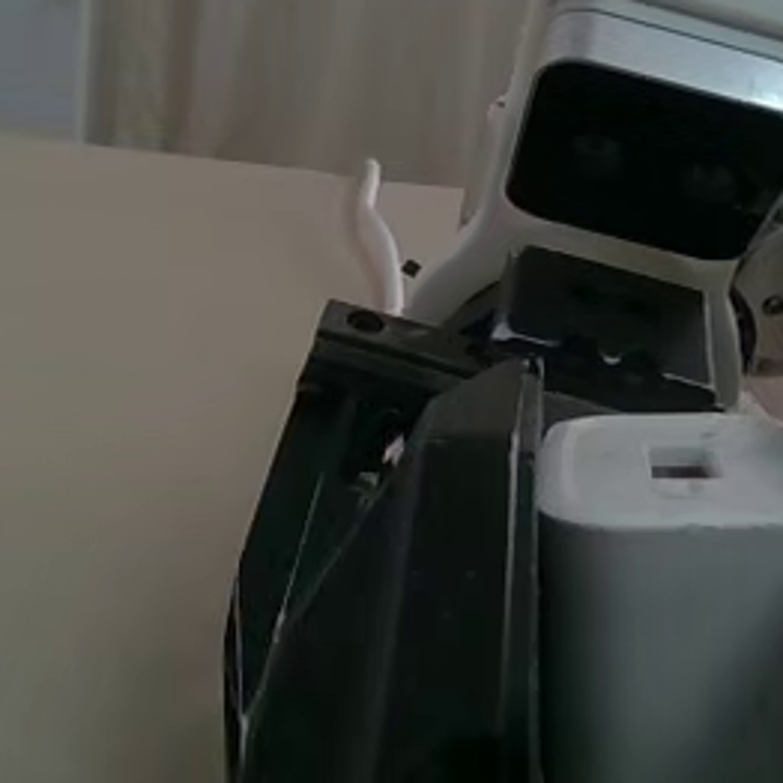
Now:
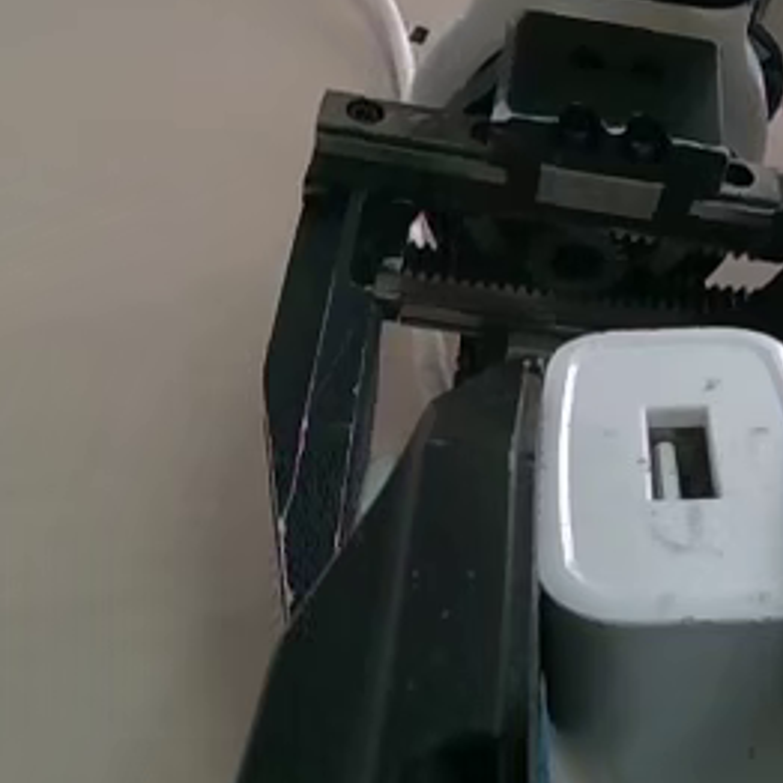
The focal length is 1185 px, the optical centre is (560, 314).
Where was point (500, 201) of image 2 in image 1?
hidden
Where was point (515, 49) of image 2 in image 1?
[516, 278]
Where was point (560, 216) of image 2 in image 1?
hidden
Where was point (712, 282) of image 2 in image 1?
hidden
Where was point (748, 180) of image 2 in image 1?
hidden
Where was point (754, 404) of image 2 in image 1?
moved
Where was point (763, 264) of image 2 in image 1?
hidden
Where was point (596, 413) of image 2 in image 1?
moved
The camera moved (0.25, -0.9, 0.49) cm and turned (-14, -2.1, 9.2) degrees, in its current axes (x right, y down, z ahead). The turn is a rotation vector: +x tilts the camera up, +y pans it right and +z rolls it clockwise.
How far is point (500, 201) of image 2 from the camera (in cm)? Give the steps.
Same point in image 1: hidden, so can't triangulate
Depth by eye ≈ 18.0 cm
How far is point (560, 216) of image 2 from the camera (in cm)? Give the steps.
Same point in image 1: hidden, so can't triangulate
Depth by eye ≈ 18.3 cm
